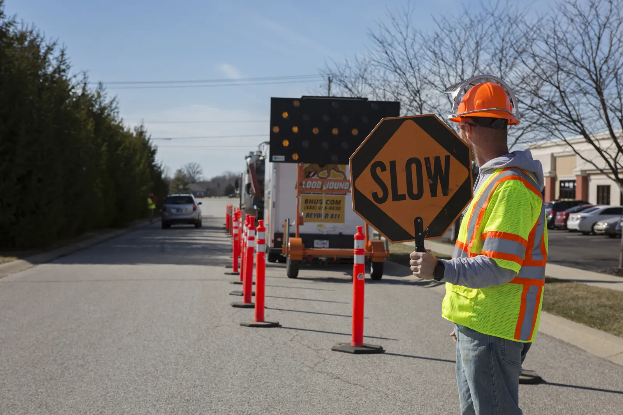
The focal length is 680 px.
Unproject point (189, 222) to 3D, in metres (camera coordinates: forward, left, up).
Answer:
(37.00, 6.64, -0.83)

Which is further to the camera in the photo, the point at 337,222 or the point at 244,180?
the point at 244,180

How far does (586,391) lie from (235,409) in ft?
10.4

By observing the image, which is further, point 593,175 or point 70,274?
point 593,175

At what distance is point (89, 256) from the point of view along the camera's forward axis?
19000 millimetres

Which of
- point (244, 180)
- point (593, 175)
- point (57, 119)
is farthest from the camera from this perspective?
point (593, 175)

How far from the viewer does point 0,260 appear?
1658 cm

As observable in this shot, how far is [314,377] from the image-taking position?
6.35 meters

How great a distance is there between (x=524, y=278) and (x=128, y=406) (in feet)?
11.8

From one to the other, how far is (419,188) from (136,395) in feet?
10.9

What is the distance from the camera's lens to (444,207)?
3.50 m

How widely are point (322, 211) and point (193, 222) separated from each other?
74.8 feet

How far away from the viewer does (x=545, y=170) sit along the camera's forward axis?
5884 cm

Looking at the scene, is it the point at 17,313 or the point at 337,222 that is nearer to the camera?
the point at 17,313

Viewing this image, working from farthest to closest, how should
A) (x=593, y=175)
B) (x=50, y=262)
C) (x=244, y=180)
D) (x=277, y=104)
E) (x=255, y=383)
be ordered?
(x=593, y=175) → (x=244, y=180) → (x=50, y=262) → (x=277, y=104) → (x=255, y=383)

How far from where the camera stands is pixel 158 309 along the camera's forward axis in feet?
32.8

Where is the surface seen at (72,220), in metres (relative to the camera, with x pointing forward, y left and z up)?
(23.23, 8.19, -0.44)

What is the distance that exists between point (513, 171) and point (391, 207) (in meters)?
0.84

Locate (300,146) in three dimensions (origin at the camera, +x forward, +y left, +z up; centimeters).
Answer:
(1405, 22, 127)

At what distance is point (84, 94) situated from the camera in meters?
30.8

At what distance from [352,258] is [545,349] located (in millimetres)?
7791

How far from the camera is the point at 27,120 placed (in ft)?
62.2

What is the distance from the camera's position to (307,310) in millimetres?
10406
